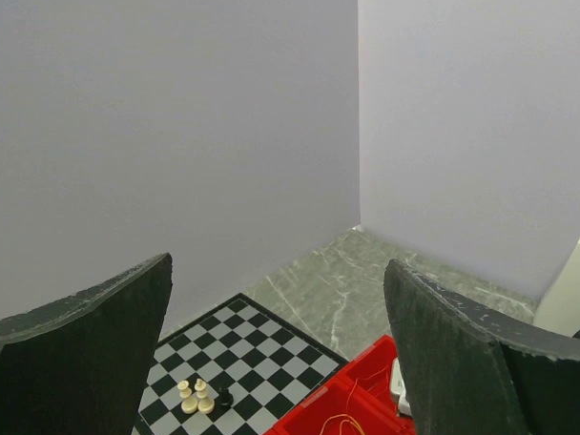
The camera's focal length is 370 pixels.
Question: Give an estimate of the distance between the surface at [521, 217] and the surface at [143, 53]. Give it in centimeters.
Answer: About 78.6 cm.

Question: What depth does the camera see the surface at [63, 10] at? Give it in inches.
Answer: About 20.8 in.

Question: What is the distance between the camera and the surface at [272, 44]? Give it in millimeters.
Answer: About 763 mm.

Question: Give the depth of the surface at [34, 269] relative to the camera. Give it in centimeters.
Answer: About 59.6 cm.

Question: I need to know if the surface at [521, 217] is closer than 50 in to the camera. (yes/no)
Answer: Yes.

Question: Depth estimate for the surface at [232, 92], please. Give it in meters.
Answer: About 0.735 m.

